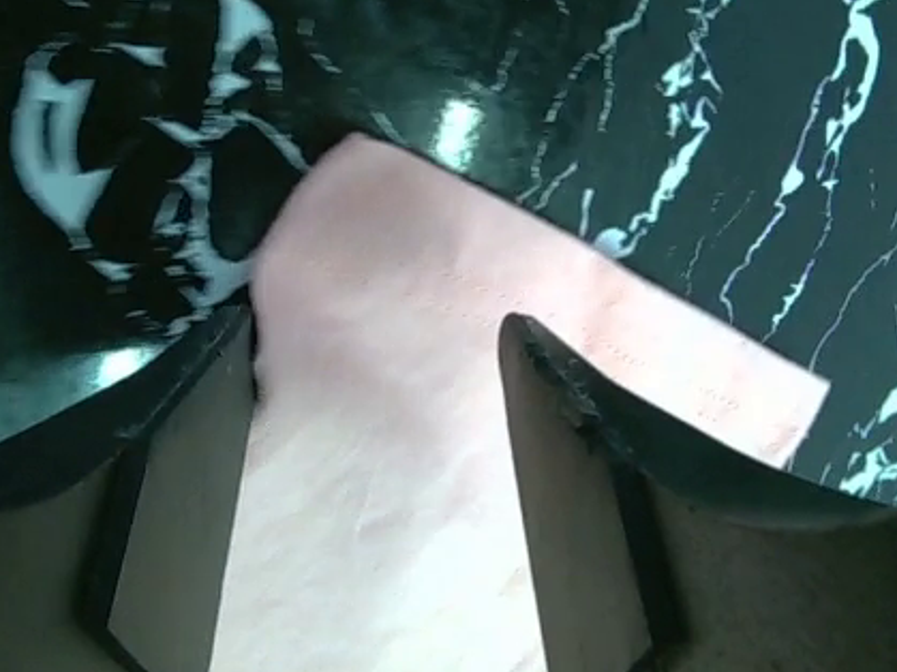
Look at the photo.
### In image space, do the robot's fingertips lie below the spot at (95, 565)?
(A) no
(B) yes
(A)

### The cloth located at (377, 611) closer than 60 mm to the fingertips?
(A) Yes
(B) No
(B)

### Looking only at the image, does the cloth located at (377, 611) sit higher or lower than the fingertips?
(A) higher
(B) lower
(B)

